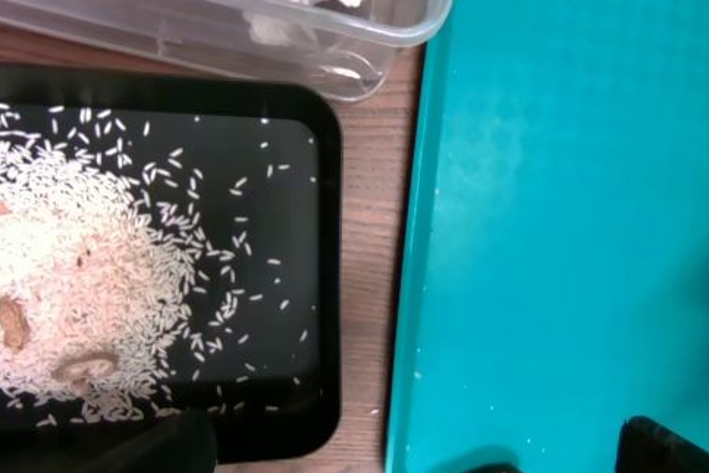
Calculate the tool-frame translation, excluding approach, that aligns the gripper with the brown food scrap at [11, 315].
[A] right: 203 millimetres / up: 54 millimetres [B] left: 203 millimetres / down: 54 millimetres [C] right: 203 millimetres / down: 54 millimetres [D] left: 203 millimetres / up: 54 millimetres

B

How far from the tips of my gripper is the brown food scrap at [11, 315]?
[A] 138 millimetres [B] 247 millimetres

B

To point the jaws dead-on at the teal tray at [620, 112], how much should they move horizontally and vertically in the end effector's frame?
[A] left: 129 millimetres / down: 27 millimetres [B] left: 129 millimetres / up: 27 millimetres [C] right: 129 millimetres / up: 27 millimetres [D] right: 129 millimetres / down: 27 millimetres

C

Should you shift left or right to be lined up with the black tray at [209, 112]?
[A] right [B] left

B

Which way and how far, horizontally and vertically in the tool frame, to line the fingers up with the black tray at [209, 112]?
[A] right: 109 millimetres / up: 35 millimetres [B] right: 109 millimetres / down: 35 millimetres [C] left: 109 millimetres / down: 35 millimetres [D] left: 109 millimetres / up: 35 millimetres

D

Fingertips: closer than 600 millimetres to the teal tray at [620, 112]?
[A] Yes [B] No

A

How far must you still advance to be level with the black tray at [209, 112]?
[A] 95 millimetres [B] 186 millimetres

B

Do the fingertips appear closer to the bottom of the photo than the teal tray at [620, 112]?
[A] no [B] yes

B

